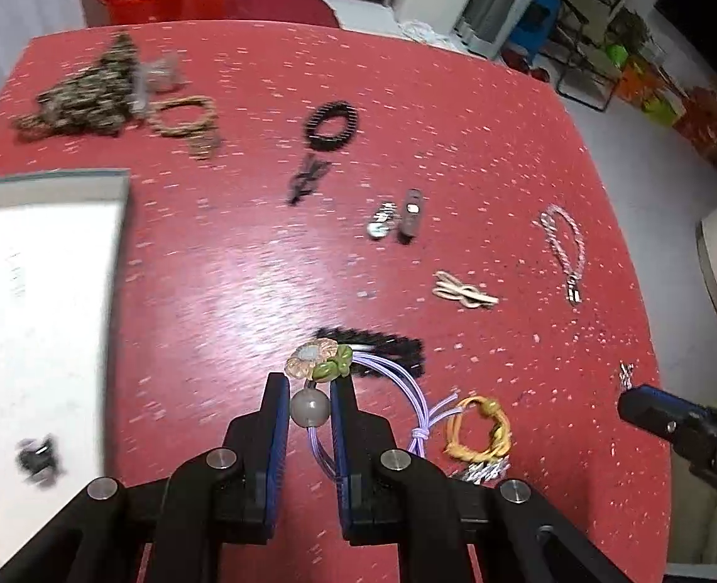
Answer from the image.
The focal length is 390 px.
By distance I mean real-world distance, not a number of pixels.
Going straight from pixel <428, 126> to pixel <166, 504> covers 39.6cm.
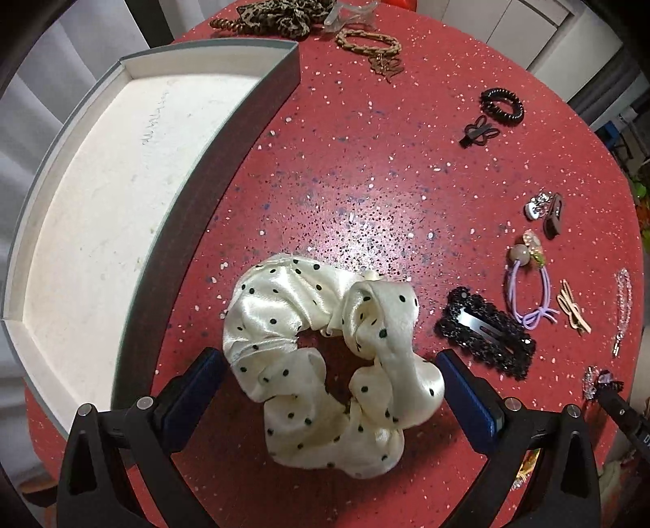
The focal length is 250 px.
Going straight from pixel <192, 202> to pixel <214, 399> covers 9.8cm.
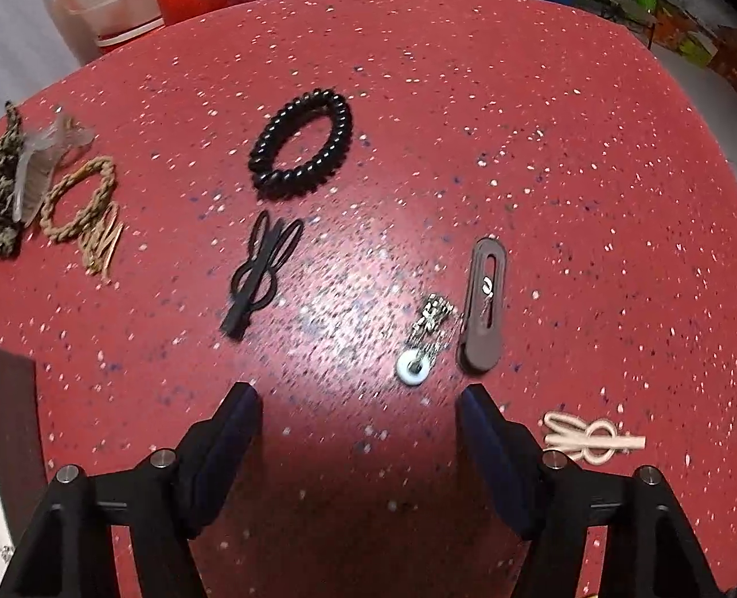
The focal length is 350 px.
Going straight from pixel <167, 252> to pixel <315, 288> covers 7.2cm.
